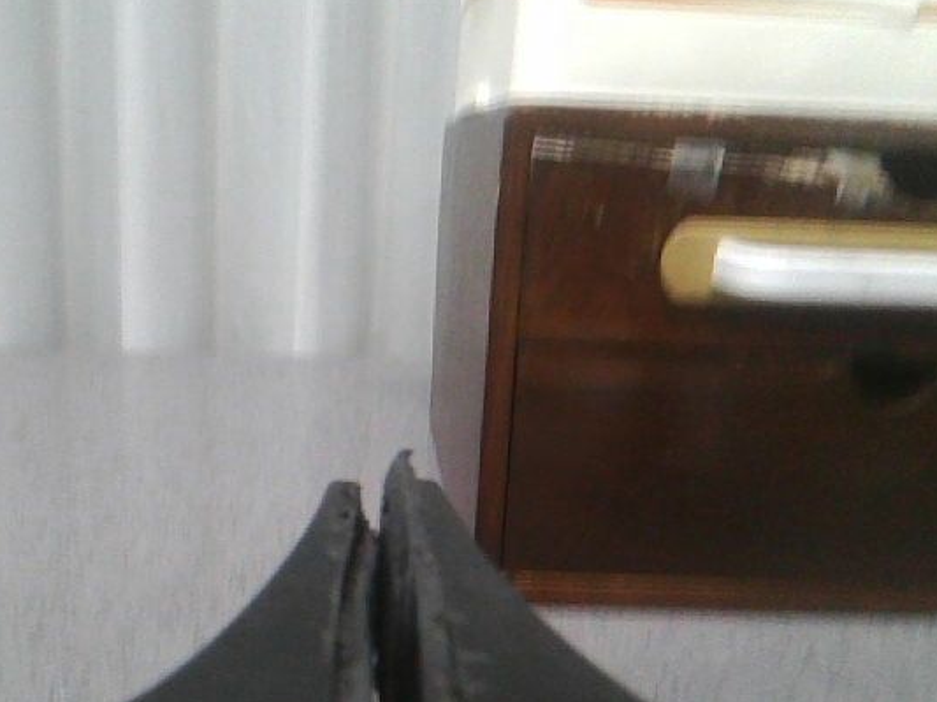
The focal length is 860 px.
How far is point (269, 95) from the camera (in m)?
0.748
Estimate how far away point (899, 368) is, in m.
0.362
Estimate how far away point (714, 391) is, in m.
0.363
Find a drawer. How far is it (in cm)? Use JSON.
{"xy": [765, 463], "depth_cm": 37.0}
